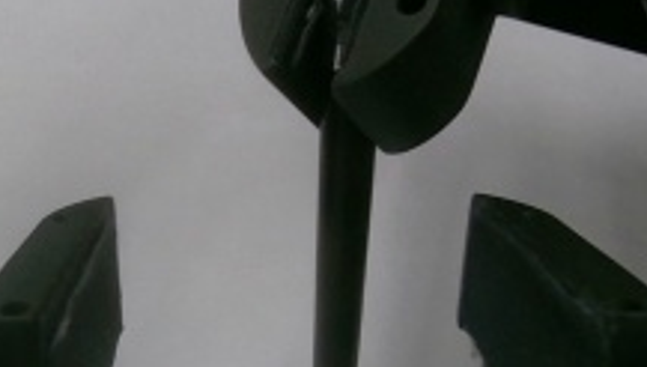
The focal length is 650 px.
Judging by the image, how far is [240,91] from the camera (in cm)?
34.9

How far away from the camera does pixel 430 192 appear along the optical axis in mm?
311

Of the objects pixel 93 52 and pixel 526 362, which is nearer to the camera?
pixel 526 362

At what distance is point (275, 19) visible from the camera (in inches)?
3.02

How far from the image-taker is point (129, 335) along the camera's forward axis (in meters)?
0.211

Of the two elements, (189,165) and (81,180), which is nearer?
(81,180)

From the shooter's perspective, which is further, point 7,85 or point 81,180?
point 7,85

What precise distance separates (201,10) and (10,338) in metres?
0.382

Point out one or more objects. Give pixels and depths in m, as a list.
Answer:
- thin black makeup brush (338, 338): 0.102 m

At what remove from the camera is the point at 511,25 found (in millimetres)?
488

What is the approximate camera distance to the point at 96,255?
81mm

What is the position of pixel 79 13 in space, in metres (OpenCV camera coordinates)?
(-0.150, -0.104, 0.382)

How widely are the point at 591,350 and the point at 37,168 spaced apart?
0.813 feet

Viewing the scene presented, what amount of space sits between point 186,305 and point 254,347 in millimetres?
29

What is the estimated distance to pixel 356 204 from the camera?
0.088 metres

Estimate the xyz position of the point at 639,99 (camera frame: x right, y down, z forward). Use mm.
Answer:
(190, -51, 427)

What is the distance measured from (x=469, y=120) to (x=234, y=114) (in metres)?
0.131

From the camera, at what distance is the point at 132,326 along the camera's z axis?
214 millimetres
